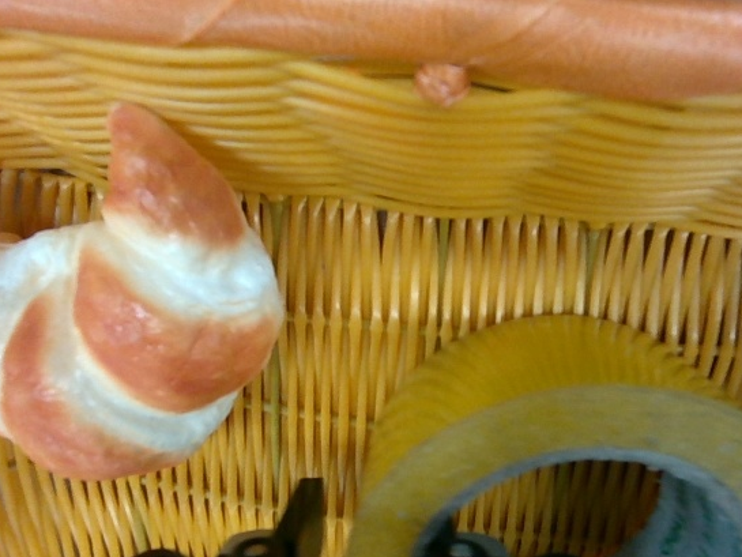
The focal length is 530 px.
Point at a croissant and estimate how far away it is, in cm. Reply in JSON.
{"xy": [117, 332], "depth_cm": 10.7}
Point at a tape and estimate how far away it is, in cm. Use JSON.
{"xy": [731, 556], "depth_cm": 13.4}
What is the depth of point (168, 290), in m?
0.106
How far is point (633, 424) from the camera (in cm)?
10.9
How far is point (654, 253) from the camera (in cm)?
14.4
